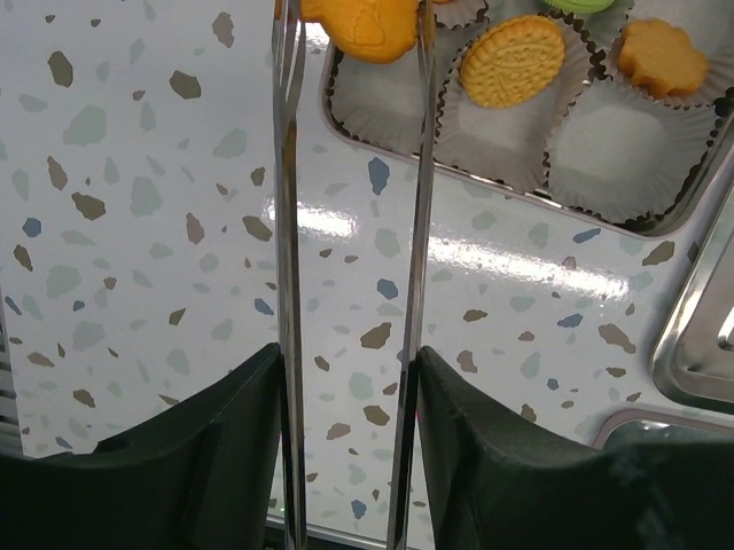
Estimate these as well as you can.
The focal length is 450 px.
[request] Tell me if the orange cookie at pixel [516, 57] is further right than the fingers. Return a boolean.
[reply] true
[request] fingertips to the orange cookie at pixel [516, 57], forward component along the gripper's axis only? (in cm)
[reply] about 13.0 cm
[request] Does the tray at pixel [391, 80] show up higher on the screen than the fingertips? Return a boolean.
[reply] true
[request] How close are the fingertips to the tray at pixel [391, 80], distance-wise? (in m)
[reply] about 0.162 m
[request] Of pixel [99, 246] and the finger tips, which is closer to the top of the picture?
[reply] pixel [99, 246]
